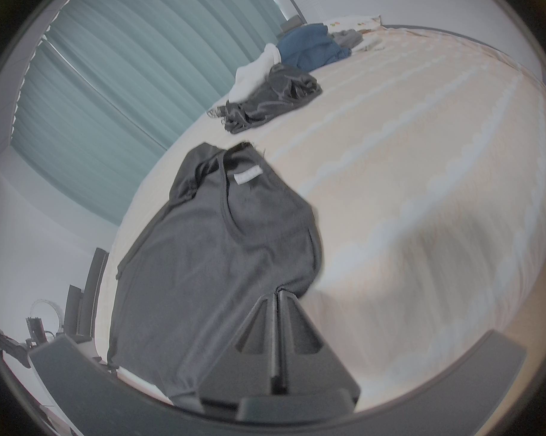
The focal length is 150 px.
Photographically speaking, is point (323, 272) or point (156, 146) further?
point (156, 146)

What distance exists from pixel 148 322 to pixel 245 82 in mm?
484

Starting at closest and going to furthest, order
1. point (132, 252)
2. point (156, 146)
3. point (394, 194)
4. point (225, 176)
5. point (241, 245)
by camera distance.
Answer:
1. point (394, 194)
2. point (241, 245)
3. point (225, 176)
4. point (132, 252)
5. point (156, 146)

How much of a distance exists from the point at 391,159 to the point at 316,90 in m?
0.207

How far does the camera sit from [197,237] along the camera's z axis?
0.648ft

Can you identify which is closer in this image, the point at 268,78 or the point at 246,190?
the point at 246,190

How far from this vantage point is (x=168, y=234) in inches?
10.07

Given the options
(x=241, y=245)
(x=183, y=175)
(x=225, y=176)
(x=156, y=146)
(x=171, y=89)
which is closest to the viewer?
(x=241, y=245)

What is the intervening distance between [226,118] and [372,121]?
29.6 centimetres

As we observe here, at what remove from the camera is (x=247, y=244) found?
142mm

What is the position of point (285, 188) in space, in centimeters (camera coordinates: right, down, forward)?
(1.2, -2.9, 15.1)

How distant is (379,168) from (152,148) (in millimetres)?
1953

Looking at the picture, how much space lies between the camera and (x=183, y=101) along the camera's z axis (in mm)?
1092

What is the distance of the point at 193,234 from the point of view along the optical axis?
20.6 centimetres

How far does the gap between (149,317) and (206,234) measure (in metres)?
0.176

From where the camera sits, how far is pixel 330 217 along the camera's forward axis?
0.116 metres

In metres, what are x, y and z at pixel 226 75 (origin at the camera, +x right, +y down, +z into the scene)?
(-0.422, -1.273, 1.033)

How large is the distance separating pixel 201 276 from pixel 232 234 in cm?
6.0

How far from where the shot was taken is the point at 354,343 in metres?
0.069

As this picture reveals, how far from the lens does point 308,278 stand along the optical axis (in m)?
0.100

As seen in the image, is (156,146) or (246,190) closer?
(246,190)

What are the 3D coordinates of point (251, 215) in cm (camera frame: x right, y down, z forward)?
(-2.3, -0.3, 16.1)

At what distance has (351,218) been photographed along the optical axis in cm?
10.6
